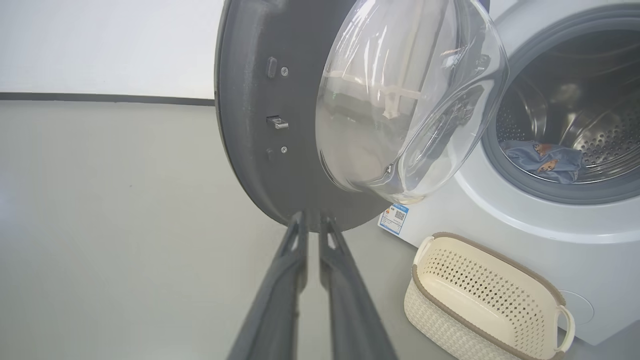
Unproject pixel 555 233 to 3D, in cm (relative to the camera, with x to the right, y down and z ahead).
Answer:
(47.6, 12.3, 46.8)

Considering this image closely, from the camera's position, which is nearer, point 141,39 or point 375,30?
point 375,30

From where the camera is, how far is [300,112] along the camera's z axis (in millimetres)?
241

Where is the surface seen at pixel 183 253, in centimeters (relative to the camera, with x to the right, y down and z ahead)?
(-34.8, 20.7, 60.6)

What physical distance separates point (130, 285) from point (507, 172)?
0.85 m

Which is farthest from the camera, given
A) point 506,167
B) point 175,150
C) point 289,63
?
point 175,150

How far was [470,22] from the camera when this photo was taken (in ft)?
0.84

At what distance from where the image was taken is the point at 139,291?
20.16 inches

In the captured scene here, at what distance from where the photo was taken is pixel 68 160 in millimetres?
842

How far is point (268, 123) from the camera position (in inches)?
8.85

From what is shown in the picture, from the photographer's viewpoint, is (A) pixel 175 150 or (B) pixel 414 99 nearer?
(B) pixel 414 99

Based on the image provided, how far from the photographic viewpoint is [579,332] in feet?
1.60

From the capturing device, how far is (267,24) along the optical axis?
0.18 meters

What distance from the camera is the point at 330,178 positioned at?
29.8 cm

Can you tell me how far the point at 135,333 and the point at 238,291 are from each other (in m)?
0.20

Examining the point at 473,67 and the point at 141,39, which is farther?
the point at 141,39

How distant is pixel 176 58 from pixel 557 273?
1613 millimetres

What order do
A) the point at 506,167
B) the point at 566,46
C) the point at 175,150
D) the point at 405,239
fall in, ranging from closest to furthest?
1. the point at 566,46
2. the point at 506,167
3. the point at 405,239
4. the point at 175,150

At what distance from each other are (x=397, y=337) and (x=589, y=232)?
1.395ft

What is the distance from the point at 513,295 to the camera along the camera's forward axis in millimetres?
532

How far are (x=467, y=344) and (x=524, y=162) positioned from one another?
0.41 metres

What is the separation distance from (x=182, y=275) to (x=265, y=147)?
1.637ft

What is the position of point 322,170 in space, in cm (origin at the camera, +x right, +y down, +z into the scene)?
(0.2, -0.3, 29.0)
